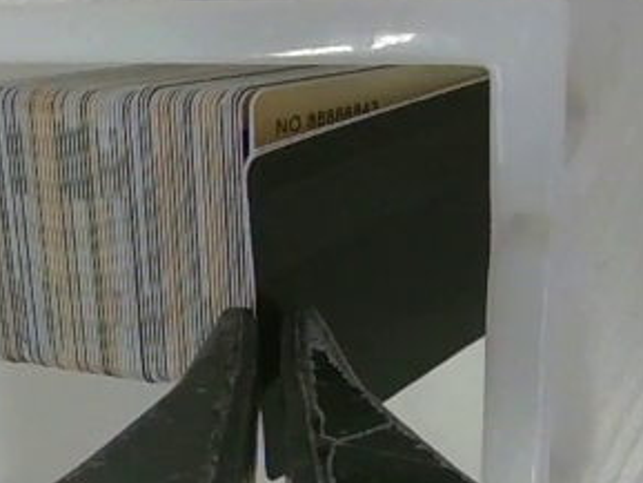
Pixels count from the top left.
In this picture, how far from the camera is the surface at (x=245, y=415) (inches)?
It's 3.9 in away.
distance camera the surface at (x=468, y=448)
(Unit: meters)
The depth is 0.245 m.
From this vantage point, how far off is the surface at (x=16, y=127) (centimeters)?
Depth: 16.9 cm.
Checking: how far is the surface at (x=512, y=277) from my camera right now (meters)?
Roughly 0.223 m from the viewpoint.
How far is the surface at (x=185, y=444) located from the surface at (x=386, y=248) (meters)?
My estimate is 0.087 m.
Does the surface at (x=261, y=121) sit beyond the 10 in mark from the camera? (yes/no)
no
